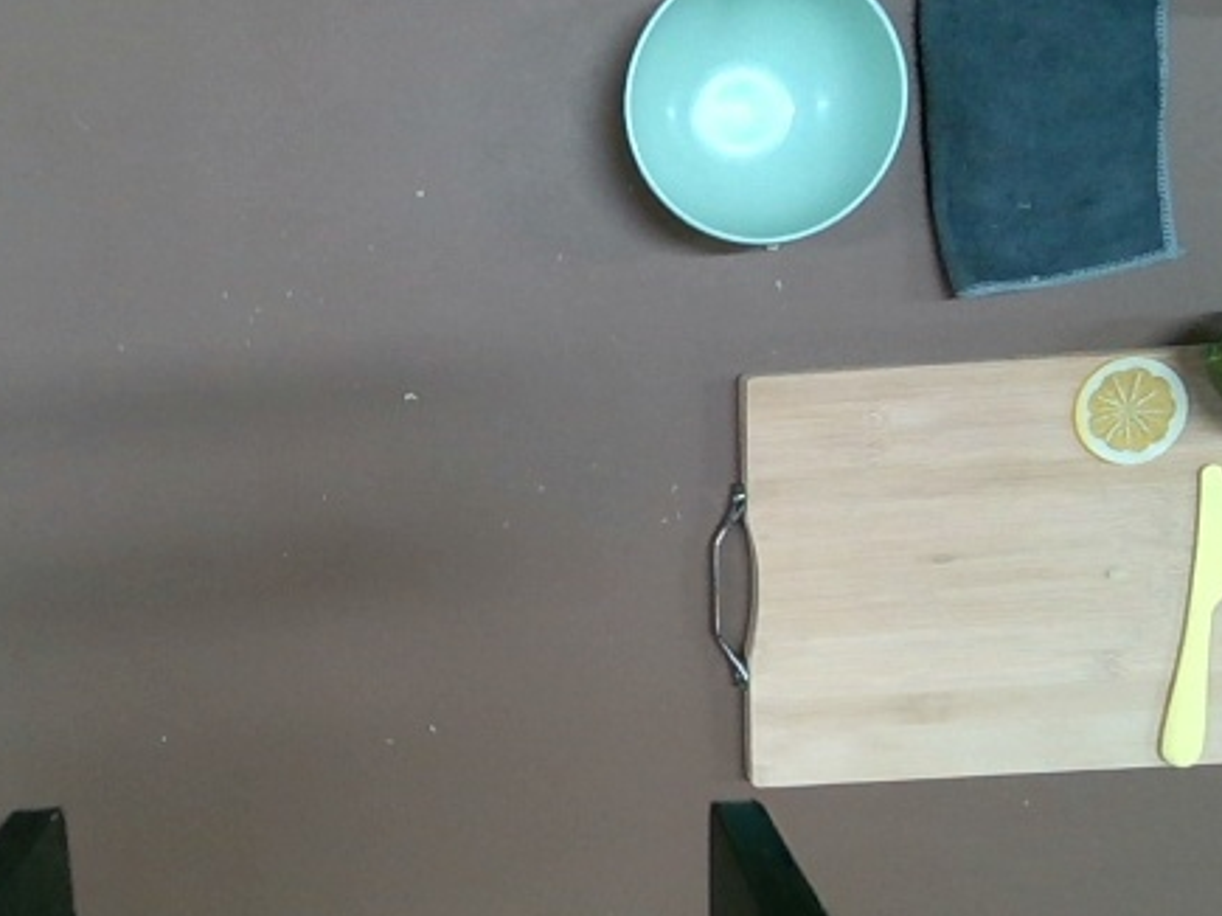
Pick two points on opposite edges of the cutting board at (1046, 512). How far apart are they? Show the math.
Actual size ~ 23.5 cm
Endpoints: (1039, 360), (1060, 767)
Size in pixels = sqrt((1060 - 1039)**2 + (767 - 360)**2) = 408 px
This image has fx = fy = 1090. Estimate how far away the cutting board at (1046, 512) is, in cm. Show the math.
Distance = focal length * actual size / size in pixels = 1090 * 23.5 / 408 = 62.8 cm
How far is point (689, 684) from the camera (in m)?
0.619
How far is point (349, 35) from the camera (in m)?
0.558
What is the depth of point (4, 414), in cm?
59.8
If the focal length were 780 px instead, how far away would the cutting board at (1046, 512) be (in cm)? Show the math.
Distance = focal length * actual size / size in pixels = 780 * 23.5 / 408 = 44.9 cm
